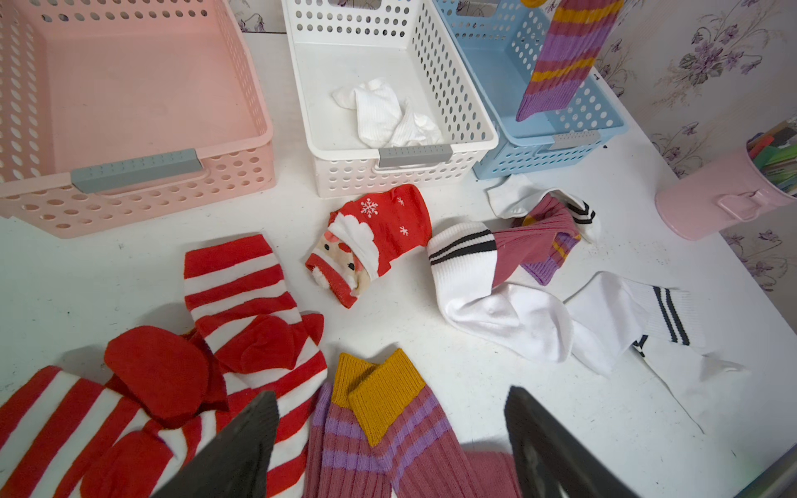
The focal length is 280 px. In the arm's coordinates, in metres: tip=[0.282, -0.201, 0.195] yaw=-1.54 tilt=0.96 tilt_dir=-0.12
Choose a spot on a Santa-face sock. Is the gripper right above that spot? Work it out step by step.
Santa-face sock: at (380, 225)
Where the gripper would land: (354, 400)
Gap right in the image ≈ 0.020 m
Gap up in the image ≈ 0.165 m
Image right, in the arm's axes = (cos(yaw), sin(yaw)) = (cos(-1.54), sin(-1.54)) = (0.031, -1.000)
Image up, in the arm's axes = (-sin(yaw), cos(yaw)) = (1.000, 0.031)
Move = gap right · image right + gap up · image up = 0.020 · (0.031, -1.000) + 0.165 · (1.000, 0.031) = (0.166, -0.015) m
Goal = tip + move = (0.282, -0.201) + (0.166, -0.015) = (0.448, -0.216) m
Distance to move = √(0.166² + (-0.015)²) = 0.167 m
Lined up (within 0.02 m)? 0.167 ≥ 0.02, so no
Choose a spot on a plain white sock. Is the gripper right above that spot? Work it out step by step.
Plain white sock: at (519, 317)
Where the gripper would land: (354, 400)
Gap right in the image ≈ 0.166 m
Gap up in the image ≈ 0.071 m
Image right, in the arm's axes = (cos(yaw), sin(yaw)) = (cos(-1.54), sin(-1.54)) = (0.031, -1.000)
Image up, in the arm's axes = (-sin(yaw), cos(yaw)) = (1.000, 0.031)
Move = gap right · image right + gap up · image up = 0.166 · (0.031, -1.000) + 0.071 · (1.000, 0.031) = (0.076, -0.164) m
Goal = tip + move = (0.282, -0.201) + (0.076, -0.164) = (0.358, -0.365) m
Distance to move = √(0.076² + (-0.164)²) = 0.181 m
Lined up (within 0.02 m)? 0.181 ≥ 0.02, so no
